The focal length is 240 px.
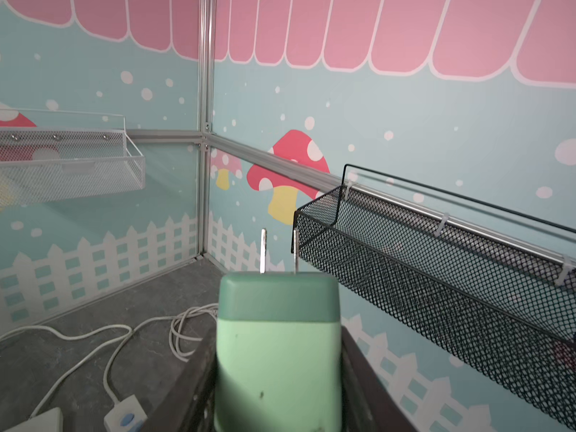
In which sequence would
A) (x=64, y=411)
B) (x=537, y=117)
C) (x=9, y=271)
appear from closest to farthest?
1. (x=537, y=117)
2. (x=64, y=411)
3. (x=9, y=271)

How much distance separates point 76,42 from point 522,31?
80.7 cm

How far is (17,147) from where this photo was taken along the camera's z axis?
0.478 metres

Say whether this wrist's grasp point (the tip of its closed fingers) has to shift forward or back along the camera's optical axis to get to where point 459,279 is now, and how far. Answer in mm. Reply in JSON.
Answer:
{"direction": "forward", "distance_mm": 319}

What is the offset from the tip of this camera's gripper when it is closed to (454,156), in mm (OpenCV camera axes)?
(275, -138, 305)

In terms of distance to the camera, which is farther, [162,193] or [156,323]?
[162,193]

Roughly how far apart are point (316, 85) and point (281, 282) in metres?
0.534

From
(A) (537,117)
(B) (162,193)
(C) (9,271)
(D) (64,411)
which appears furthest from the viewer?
(B) (162,193)

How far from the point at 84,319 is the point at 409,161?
2.730ft

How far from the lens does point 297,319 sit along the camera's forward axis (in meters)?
0.079

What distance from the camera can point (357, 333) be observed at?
0.588 m

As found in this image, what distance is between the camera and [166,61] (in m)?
0.643

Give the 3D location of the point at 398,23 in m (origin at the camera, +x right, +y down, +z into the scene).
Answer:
(0.188, -0.307, 0.408)

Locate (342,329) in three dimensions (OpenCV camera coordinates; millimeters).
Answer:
(21, 40, 95)

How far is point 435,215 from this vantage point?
40.3cm

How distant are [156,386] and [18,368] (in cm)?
28.2

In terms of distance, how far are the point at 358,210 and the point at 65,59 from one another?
701mm

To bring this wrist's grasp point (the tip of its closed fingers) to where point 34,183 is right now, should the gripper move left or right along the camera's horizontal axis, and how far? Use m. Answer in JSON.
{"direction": "left", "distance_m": 0.464}

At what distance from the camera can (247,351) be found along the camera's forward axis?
0.256 ft

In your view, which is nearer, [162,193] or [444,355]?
[444,355]

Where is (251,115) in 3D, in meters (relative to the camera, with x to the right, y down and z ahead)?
(-0.104, -0.264, 0.666)

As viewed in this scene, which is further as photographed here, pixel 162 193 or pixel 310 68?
pixel 162 193

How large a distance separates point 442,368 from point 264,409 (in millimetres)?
547

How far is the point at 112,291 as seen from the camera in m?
0.759

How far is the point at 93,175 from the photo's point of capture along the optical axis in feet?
1.599

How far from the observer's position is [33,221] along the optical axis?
0.555 m

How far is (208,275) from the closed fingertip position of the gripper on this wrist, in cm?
79.2
